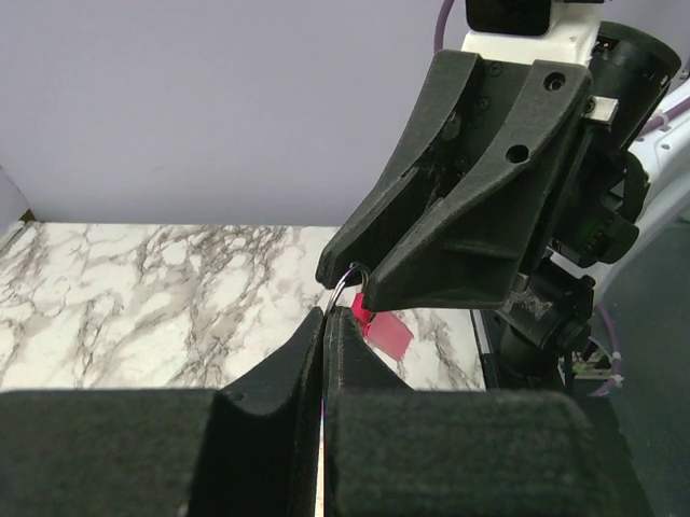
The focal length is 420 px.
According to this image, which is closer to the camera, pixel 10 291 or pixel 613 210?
pixel 613 210

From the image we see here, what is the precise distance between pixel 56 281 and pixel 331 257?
0.626m

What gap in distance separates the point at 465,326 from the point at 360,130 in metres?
0.327

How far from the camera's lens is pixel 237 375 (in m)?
0.491

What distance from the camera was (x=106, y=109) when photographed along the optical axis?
62.6 cm

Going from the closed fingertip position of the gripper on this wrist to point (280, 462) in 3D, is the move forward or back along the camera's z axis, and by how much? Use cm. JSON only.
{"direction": "back", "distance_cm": 9.7}

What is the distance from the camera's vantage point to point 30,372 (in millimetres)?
497

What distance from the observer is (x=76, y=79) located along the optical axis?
0.597 metres

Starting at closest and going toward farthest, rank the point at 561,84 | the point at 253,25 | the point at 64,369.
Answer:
the point at 561,84 < the point at 64,369 < the point at 253,25

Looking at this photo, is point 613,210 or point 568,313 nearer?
point 613,210

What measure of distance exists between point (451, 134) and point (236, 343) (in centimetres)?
42.2

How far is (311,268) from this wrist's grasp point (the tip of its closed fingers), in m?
0.476

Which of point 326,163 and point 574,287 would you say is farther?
point 326,163

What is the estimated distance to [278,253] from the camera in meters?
0.648

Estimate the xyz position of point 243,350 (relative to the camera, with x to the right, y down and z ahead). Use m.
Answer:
(-0.130, 0.106, 0.517)

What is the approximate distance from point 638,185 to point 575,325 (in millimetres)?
144

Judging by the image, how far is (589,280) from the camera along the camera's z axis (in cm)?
38.2

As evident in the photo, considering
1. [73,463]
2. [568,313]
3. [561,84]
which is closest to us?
[73,463]

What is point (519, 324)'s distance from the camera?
408mm

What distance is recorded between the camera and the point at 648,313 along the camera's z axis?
21.35 inches

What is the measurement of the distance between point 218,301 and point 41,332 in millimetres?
226

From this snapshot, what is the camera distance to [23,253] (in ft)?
2.152

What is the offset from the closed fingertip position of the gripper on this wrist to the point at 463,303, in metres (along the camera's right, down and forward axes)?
(0.052, -0.003, 0.015)

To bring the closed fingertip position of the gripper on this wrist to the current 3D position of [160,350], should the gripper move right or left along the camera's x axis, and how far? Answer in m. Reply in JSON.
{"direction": "left", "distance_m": 0.226}

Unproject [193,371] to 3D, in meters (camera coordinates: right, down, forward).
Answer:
(-0.183, 0.126, 0.496)

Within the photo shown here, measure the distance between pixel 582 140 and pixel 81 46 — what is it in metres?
0.654

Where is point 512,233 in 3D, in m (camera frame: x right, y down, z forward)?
(0.065, -0.012, 0.168)
